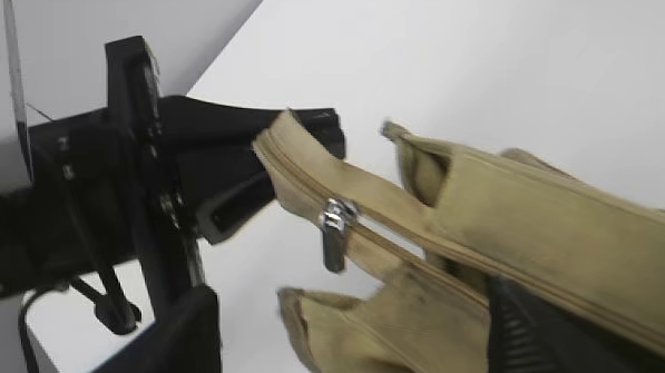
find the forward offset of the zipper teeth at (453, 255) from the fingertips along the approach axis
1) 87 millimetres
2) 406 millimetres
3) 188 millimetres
1) 87 millimetres
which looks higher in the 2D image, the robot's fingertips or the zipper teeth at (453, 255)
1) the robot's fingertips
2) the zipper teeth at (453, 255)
2) the zipper teeth at (453, 255)
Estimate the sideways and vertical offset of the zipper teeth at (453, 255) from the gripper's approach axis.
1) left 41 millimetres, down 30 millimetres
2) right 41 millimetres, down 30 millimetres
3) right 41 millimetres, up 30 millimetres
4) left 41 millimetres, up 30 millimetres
2) right 41 millimetres, down 30 millimetres
